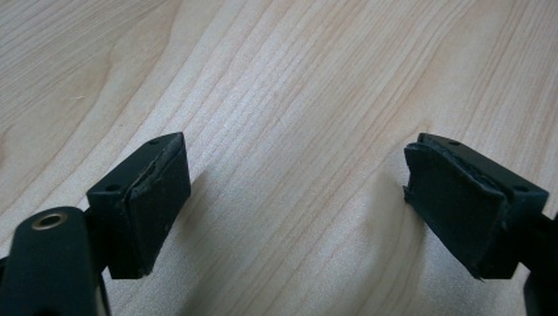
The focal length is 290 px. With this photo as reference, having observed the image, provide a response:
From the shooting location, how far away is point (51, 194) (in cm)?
10.1

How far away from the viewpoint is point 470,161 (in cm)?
6.9

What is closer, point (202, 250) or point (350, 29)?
point (202, 250)

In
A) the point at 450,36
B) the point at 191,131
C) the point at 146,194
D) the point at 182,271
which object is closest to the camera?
the point at 146,194

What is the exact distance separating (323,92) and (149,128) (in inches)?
2.81

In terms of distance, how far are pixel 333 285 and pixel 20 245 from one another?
0.079m

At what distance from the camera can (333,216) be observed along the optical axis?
9.8 cm

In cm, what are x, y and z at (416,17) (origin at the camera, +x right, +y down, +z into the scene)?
(6.7, -6.8, 13.8)

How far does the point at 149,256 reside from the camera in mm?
69

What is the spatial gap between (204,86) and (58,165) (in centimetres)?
6.2

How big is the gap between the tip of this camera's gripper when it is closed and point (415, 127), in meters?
0.046

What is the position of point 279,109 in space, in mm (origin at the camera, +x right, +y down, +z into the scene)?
(0, -20, 115)

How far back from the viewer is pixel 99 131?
0.111 meters

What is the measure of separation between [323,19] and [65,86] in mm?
119

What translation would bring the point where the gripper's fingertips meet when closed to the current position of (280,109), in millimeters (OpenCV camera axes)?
(-9, -21, 4)

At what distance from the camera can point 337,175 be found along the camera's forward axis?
0.340 feet

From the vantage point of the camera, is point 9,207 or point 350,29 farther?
point 350,29

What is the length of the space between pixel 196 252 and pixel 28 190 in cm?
6.6

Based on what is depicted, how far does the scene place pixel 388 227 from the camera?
96mm

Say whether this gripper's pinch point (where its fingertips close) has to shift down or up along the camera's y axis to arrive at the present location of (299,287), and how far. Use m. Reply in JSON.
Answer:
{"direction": "down", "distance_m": 0.038}

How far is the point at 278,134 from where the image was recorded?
0.111 metres

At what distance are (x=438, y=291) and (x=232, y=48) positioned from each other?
0.123m

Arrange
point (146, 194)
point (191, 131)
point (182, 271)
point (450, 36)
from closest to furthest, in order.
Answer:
point (146, 194) → point (182, 271) → point (191, 131) → point (450, 36)

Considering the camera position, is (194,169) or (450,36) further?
(450,36)

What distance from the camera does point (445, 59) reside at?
127 millimetres

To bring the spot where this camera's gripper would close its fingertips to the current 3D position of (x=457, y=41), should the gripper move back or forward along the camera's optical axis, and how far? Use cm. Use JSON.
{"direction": "forward", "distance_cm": 2.0}

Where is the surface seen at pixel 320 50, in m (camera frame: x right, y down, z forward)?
(0.019, -0.048, 0.128)
